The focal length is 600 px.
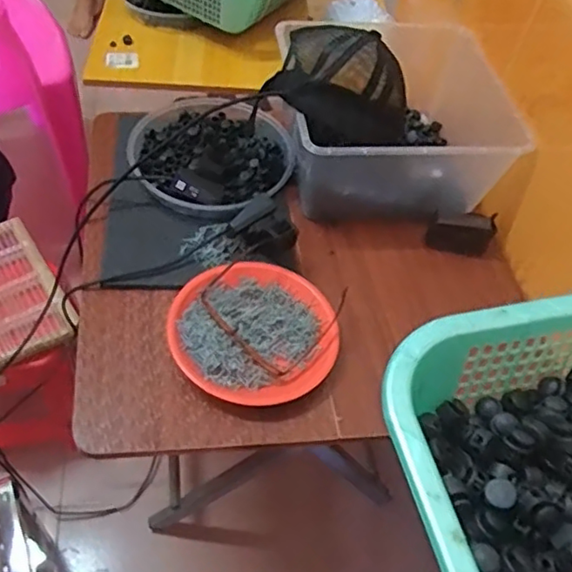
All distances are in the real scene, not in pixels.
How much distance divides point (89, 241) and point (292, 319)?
0.951ft

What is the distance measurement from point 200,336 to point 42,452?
602 millimetres

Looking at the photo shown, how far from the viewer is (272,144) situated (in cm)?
92.5

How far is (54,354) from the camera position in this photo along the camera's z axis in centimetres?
97.2

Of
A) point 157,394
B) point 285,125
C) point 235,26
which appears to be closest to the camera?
point 157,394

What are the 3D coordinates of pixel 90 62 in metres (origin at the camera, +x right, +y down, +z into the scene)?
(-0.377, -0.431, 1.145)

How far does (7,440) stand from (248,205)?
672mm

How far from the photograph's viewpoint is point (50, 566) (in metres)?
1.024

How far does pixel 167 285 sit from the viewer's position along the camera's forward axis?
0.751m

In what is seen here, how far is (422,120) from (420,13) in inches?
15.46

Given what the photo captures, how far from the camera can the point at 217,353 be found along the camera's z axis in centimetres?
67.7

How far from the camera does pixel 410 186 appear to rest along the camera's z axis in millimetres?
850

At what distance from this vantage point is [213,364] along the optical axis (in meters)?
0.670

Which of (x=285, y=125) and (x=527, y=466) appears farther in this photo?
(x=285, y=125)

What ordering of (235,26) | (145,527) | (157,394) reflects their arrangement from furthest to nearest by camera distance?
1. (235,26)
2. (145,527)
3. (157,394)

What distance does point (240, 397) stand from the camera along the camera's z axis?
66.2cm

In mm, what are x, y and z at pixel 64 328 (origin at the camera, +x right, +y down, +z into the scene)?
(-370, 71, 978)

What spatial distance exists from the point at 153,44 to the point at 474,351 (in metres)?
1.049

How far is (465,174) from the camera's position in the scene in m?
0.871

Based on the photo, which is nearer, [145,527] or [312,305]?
[312,305]

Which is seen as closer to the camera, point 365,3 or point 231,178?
point 231,178

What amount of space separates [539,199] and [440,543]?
0.612 metres

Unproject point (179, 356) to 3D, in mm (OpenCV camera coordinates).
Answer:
(-119, 79, 664)
